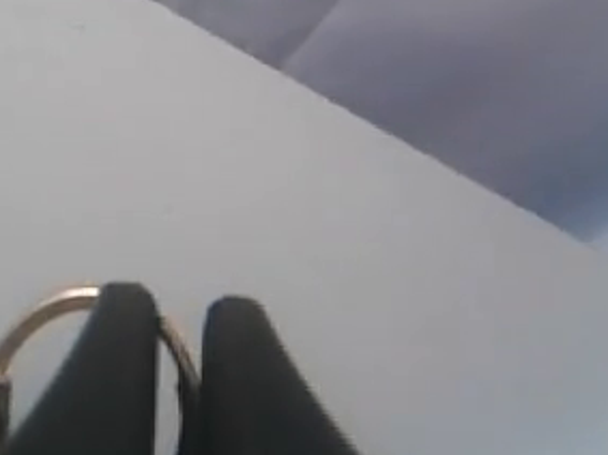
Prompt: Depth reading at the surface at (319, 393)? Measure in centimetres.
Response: 43.5 cm.

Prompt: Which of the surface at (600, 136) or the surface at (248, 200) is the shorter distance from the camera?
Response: the surface at (248, 200)

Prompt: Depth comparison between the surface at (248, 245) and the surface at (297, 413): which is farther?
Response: The surface at (248, 245) is the farther one.

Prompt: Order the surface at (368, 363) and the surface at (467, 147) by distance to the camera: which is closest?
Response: The surface at (368, 363), it seems.

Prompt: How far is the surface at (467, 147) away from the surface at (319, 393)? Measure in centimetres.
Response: Straight line: 19.6 cm.

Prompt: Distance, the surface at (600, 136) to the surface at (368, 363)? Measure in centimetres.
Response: About 18.8 cm, straight-line.

